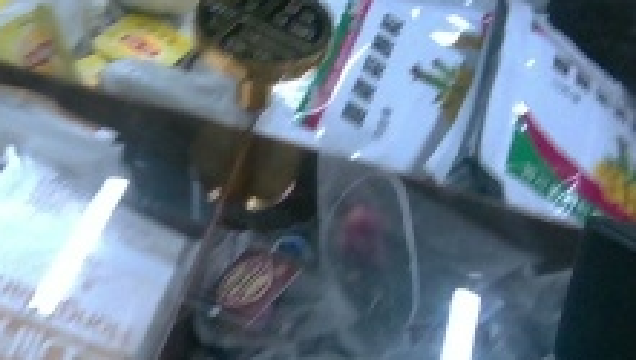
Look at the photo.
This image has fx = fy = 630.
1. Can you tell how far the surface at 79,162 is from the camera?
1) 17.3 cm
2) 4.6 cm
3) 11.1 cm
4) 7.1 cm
1
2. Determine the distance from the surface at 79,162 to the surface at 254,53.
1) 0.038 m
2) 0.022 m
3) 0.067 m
3
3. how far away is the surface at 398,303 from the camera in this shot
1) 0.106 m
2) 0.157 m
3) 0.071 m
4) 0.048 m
2
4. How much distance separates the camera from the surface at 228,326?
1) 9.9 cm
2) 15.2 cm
2
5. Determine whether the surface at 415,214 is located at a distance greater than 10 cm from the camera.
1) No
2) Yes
2
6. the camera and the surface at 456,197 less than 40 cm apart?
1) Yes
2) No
1
